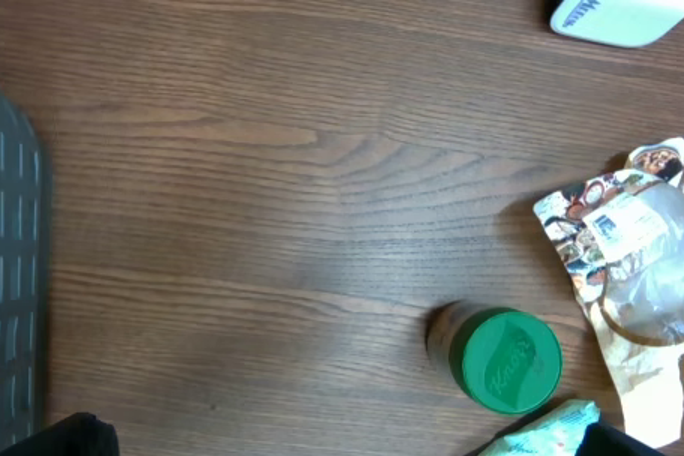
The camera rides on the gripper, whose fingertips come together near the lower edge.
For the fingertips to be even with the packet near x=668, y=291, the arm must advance 24.5 centimetres.
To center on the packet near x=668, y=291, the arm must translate right.
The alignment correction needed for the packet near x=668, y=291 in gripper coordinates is 24.1 centimetres right and 9.9 centimetres down.
